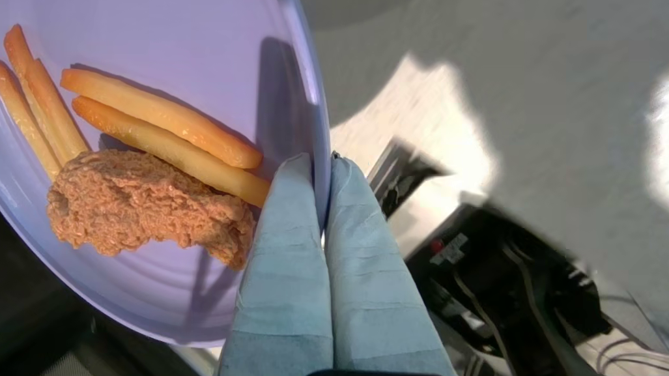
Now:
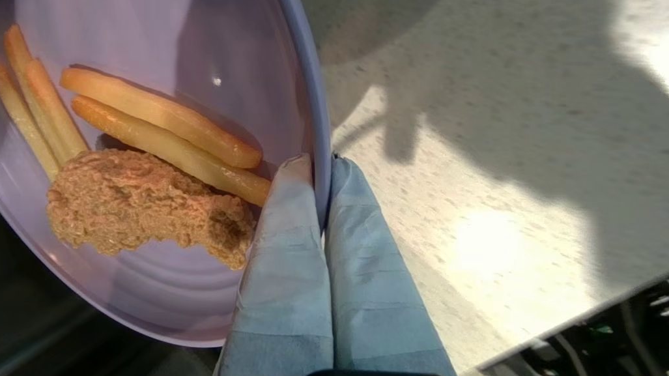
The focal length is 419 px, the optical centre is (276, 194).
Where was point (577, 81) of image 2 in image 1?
hidden
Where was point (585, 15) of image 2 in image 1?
hidden
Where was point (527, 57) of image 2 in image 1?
hidden
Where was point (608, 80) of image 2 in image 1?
hidden
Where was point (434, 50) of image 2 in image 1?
hidden
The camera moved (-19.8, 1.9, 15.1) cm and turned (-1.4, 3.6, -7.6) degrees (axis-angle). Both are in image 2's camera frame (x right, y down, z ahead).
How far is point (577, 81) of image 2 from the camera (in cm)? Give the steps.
Match in image 1: hidden, so can't triangulate
Depth by eye: about 18.8 cm
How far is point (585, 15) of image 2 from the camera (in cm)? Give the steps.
Match in image 1: hidden, so can't triangulate
Depth by eye: about 17.9 cm
